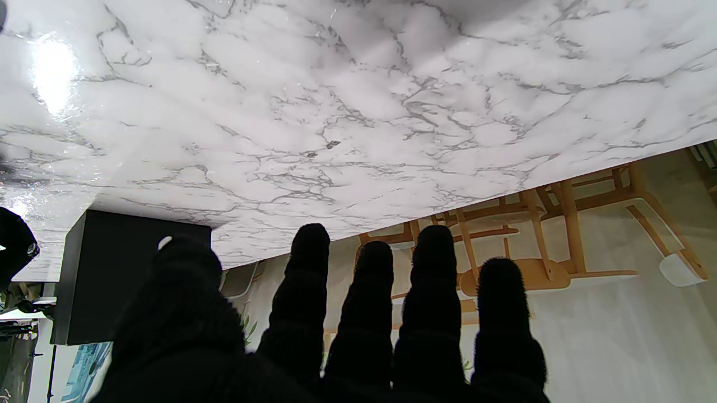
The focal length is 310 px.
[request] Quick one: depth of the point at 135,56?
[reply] Somewhere near 15.5 centimeters.
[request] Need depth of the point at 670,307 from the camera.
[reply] Close to 44.9 centimeters.
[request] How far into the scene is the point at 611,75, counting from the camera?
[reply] I'd say 20.3 centimeters.
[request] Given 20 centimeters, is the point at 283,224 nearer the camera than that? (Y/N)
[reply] N
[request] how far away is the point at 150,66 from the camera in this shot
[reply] Maybe 16.3 centimeters.
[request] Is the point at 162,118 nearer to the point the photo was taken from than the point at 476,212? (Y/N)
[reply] Y
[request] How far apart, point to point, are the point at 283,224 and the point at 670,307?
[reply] Around 59.6 centimeters, point to point.
